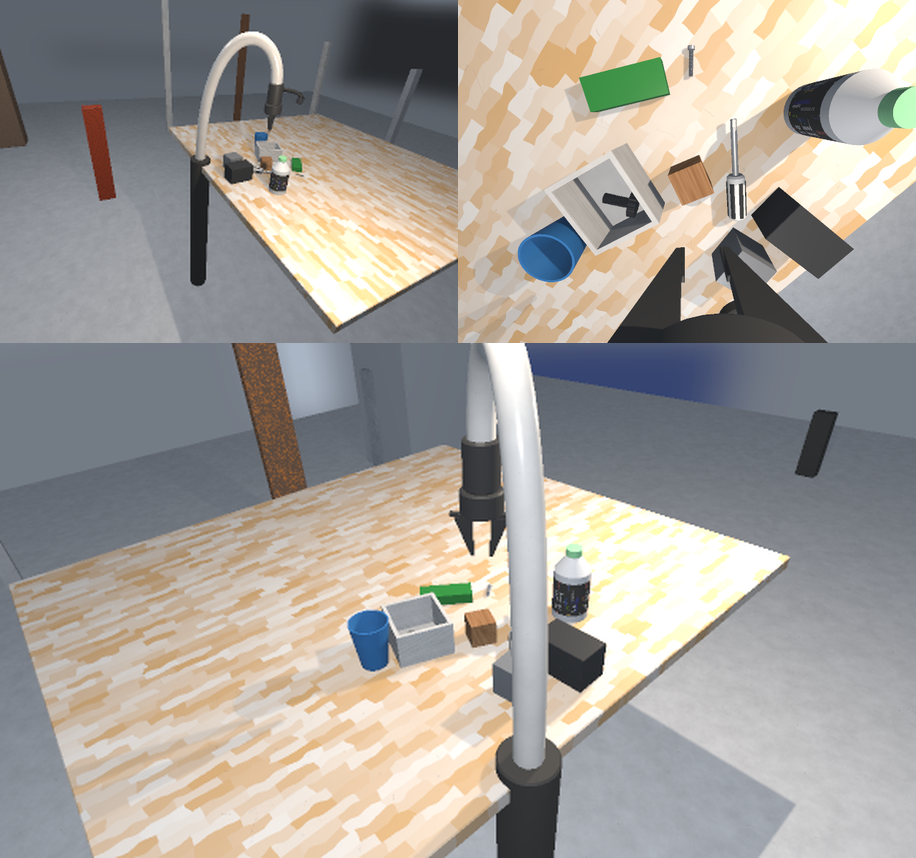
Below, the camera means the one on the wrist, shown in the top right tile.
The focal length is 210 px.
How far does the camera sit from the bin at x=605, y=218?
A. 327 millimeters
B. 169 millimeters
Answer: A
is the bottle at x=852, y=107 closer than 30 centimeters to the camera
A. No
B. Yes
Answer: B
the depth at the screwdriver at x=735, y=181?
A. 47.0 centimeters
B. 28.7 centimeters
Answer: B
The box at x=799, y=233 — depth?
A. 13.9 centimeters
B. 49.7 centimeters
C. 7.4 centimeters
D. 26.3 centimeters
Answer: D
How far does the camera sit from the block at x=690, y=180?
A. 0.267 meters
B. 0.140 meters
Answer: A
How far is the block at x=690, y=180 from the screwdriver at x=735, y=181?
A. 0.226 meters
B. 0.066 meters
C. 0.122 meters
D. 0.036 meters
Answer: B
